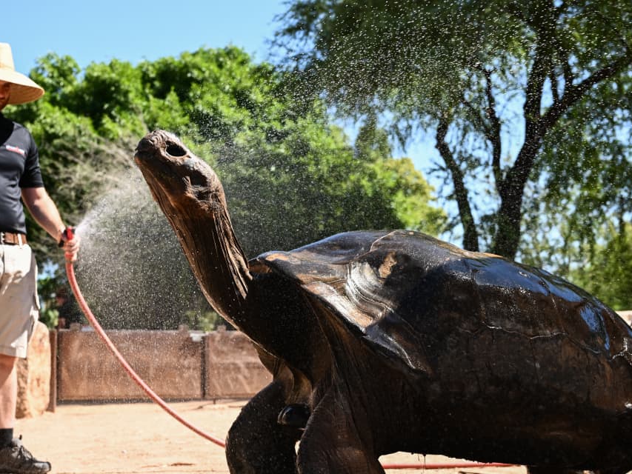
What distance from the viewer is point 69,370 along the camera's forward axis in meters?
10.2

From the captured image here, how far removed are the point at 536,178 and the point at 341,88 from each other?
110 inches

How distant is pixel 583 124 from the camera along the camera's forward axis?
35.1ft

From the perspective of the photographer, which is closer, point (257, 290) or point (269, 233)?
point (257, 290)

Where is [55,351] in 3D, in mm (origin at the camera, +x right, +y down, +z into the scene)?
(-2939, 1294, 9811)

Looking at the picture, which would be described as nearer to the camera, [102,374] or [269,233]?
[102,374]

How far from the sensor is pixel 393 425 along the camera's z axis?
8.97 feet

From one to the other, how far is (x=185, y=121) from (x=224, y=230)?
17.5 m

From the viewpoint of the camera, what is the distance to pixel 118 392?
10513mm

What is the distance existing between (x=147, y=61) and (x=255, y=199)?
13030mm

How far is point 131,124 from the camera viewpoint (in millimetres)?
21286

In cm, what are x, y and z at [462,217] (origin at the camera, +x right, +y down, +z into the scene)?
(189, -25, 1111)

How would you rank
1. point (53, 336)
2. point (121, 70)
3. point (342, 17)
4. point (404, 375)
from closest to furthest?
point (404, 375) < point (53, 336) < point (342, 17) < point (121, 70)

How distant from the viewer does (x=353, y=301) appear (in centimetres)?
275

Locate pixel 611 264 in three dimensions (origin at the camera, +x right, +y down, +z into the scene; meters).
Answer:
(4.49, 0.41, 13.02)

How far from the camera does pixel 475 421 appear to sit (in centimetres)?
279

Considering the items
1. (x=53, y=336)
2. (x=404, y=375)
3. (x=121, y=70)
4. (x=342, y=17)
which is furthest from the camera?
(x=121, y=70)

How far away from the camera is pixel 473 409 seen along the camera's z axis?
277 centimetres

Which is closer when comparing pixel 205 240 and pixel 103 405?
pixel 205 240

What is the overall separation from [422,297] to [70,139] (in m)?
18.5

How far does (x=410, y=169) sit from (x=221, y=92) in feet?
15.7

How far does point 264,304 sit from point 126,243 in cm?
1171

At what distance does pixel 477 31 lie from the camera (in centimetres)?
1034
